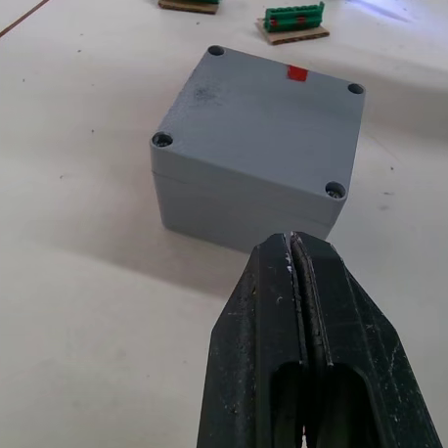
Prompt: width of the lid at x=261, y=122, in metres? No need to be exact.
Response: About 0.07 m

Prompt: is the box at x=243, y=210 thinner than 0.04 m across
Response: Nope

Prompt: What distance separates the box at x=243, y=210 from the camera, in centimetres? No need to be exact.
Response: About 16 cm

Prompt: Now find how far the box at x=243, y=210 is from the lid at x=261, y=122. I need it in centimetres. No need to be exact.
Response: About 4 cm

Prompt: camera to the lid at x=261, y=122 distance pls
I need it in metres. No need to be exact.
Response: About 0.16 m

